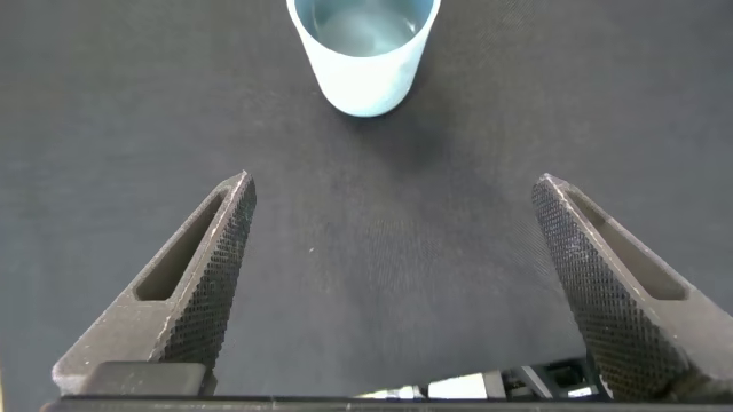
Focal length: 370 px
How far would I have to move to get from pixel (368, 226) to pixel (607, 212) in a straight line (cm)?
Answer: 16.5
What is the depth value of pixel (607, 212) (cm)?
Answer: 25.2
For this image, determine the depth of pixel (556, 21). Give it in cm.
Answer: 26.6
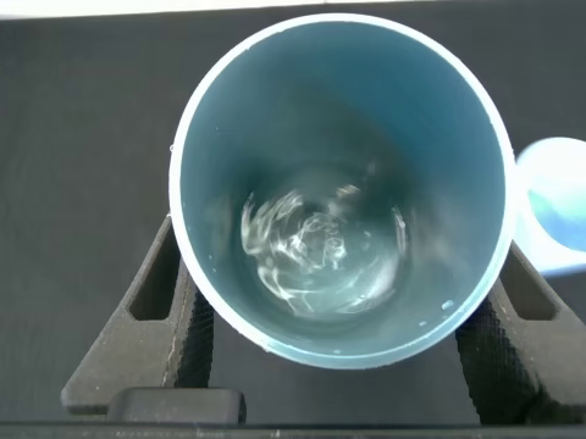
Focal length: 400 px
How far would I have to move to get from pixel (581, 284) to pixel (335, 394) in a straight line (cm)?
Answer: 21.8
What is the depth value of pixel (581, 284) (cm)?
Answer: 31.7
For this image, determine the depth of pixel (571, 20). Give it in cm.
Answer: 41.7
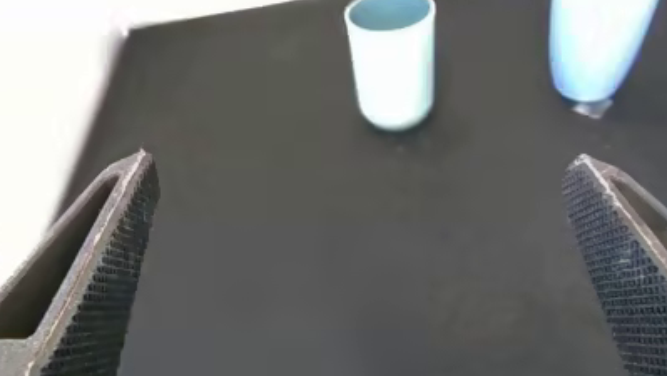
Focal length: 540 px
How far would I have to move to get from pixel (502, 64) to pixel (273, 112) in a straight line (cm)?
Answer: 23.0
What is the depth value of pixel (627, 129) (cm)?
Answer: 44.4
For this image, determine the depth of pixel (502, 64). Give it in cm.
Answer: 53.8
